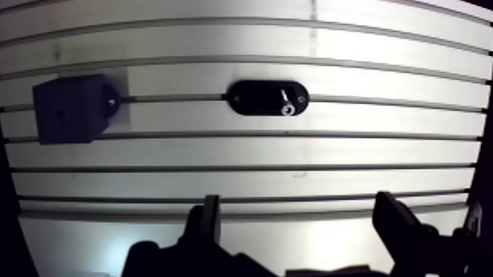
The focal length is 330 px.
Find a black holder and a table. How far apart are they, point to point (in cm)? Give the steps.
Black holder: at (247, 97), depth: about 41.3 cm
Table: at (247, 154), depth: about 45.3 cm
Gap across the image: about 7.2 cm
Depth gap = 45.3 - 41.3 = 4.0 cm
Distance = sqrt(gap across the image^2 + depth gap^2) = sqrt(7.2^2 + 4.0^2) = 8.2 cm
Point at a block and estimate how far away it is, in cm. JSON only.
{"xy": [80, 120], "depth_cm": 35.2}
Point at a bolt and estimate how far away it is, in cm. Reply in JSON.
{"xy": [284, 101], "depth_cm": 41.2}
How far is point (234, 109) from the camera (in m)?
0.419
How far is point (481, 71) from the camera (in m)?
0.418
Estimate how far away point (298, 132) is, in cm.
45.1
